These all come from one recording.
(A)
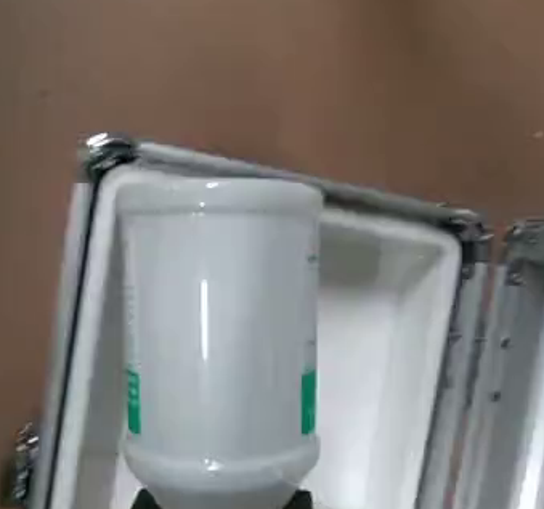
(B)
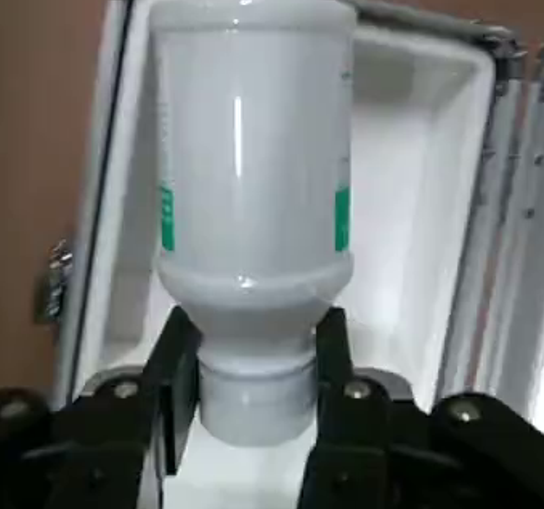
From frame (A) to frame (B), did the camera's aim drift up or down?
down

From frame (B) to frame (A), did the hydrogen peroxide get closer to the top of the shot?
no

